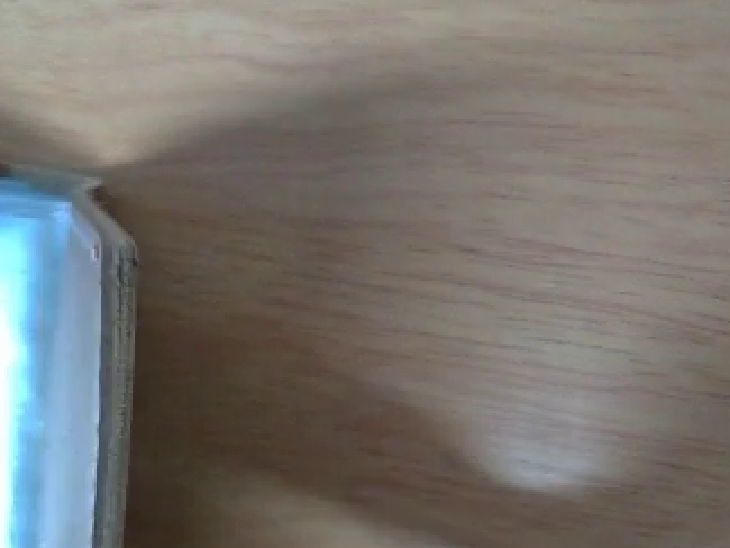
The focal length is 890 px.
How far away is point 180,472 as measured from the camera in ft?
0.516

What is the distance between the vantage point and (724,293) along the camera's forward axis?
11.5 cm

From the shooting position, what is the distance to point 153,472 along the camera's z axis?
0.525 ft

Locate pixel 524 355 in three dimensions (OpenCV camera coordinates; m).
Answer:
(0.024, 0.012, 0.128)

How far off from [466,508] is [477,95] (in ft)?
0.204

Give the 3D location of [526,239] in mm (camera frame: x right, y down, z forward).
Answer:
(24, -5, 127)

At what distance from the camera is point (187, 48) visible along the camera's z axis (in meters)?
0.153

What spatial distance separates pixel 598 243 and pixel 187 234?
0.070m

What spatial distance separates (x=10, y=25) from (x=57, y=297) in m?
0.061

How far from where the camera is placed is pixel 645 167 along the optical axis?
0.391 feet

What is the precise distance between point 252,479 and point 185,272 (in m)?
0.037

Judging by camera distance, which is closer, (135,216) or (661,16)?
(661,16)

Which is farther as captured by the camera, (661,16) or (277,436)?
(277,436)

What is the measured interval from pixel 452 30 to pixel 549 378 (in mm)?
53

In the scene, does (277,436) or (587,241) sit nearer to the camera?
(587,241)

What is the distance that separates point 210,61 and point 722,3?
81 millimetres

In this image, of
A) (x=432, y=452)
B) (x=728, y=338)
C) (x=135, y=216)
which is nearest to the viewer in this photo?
(x=728, y=338)

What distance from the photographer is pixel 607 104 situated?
0.399 feet

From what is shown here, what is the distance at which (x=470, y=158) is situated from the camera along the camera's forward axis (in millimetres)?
131

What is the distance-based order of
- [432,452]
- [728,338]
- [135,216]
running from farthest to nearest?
[135,216] → [432,452] → [728,338]

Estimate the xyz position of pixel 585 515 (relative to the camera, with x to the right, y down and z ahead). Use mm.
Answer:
(32, 35, 125)

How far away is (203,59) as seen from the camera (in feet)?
0.498

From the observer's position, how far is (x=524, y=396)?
0.421ft
